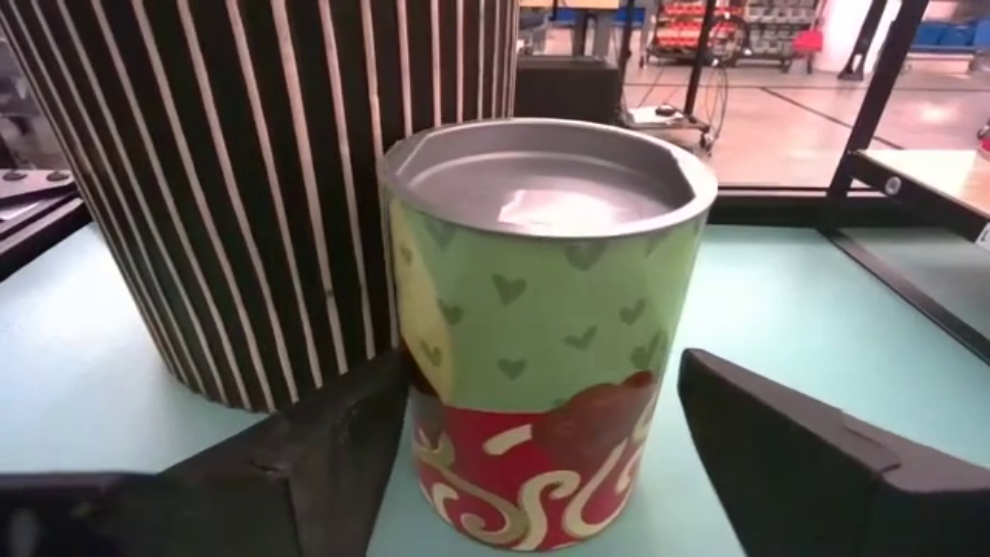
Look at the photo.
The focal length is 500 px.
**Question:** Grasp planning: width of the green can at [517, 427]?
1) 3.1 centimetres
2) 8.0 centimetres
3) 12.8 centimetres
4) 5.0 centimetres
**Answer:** 4) 5.0 centimetres

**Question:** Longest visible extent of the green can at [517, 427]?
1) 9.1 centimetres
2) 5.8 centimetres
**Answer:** 1) 9.1 centimetres

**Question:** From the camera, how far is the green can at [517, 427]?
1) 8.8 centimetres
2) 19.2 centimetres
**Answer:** 1) 8.8 centimetres

